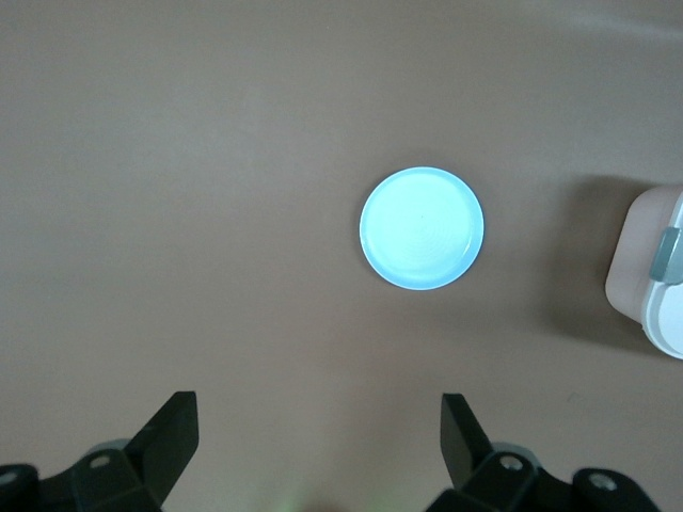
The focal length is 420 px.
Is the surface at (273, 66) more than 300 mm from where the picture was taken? yep
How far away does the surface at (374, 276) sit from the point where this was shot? around 658 mm
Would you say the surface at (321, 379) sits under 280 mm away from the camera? nope
